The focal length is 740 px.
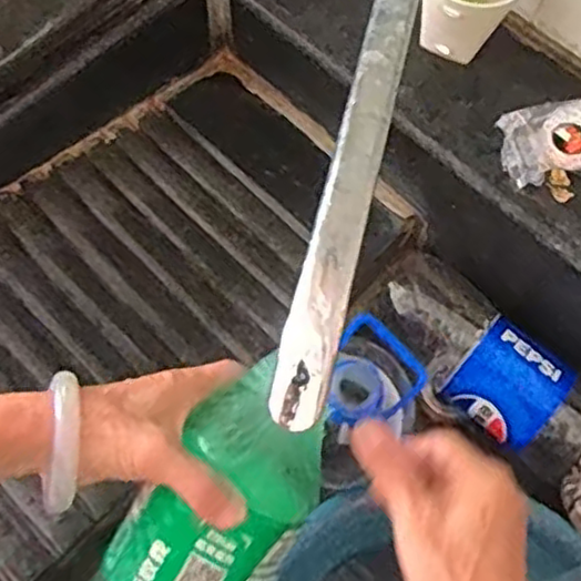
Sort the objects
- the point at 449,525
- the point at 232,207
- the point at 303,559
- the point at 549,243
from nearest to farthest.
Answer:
the point at 449,525
the point at 549,243
the point at 303,559
the point at 232,207

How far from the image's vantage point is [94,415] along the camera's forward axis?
389 millimetres

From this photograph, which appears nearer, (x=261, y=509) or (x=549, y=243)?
(x=261, y=509)

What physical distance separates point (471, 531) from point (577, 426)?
382 millimetres

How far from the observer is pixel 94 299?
2.193ft

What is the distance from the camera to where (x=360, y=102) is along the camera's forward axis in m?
0.41

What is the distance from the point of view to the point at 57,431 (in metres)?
0.39

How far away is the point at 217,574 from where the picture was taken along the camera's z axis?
0.40m

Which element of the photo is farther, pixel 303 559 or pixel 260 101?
pixel 260 101

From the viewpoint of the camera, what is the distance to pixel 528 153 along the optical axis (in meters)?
0.57

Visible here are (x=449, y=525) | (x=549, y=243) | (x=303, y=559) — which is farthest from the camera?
(x=303, y=559)

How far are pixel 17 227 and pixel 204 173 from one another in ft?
0.60

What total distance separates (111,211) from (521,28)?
413mm

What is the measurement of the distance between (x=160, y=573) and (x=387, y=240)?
1.359 feet

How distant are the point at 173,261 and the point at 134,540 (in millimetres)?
313

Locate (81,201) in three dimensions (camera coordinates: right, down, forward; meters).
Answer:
(-0.195, -0.086, 0.697)

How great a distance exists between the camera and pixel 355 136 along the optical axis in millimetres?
397

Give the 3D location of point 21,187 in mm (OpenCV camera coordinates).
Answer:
(-248, -97, 691)

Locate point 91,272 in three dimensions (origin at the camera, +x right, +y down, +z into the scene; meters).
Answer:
(-0.177, -0.020, 0.676)

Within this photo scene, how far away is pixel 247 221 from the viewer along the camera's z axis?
0.72m

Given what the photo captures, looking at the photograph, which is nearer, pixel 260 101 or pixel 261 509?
pixel 261 509

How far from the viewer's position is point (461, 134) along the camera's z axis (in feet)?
1.98

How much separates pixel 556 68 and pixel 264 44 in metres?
0.32
